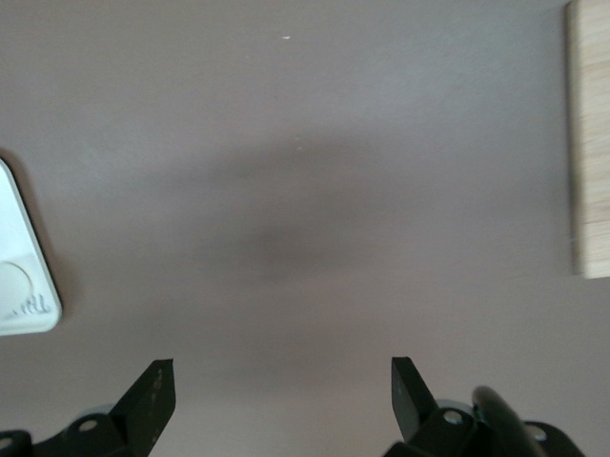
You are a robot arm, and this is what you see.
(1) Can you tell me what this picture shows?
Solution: A mostly bare grey surface seen from above, with a white rounded-corner object at the left edge, a pale wooden piece at the upper right and black gripper fingers along the bottom.
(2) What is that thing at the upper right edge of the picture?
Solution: A pale, light-coloured wooden piece
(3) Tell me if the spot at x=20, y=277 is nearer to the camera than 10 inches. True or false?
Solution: false
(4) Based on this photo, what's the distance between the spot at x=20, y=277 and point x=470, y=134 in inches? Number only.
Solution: 20.5
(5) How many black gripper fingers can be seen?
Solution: There are two black gripper fingers.
